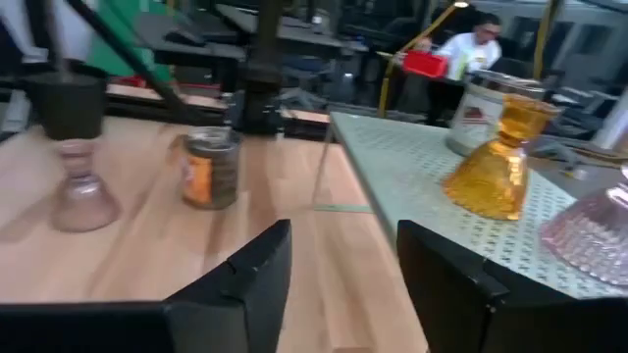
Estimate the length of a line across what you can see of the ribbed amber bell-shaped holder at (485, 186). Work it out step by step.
Actual size: about 9.9 cm
Edges: (476, 213), (519, 95)
Apparent size = sqrt((519 - 476)^2 + (213 - 95)^2) = 126 px
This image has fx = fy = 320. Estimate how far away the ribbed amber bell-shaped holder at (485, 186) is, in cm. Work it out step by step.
Depth = focal length * actual size / apparent size = 320 * 9.9 / 126 = 25.1 cm
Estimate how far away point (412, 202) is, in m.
0.257
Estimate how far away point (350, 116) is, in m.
0.421
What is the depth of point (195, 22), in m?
1.155
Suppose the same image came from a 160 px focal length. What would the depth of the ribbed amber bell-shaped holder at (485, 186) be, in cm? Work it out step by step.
Depth = focal length * actual size / apparent size = 160 * 9.9 / 126 = 12.6 cm
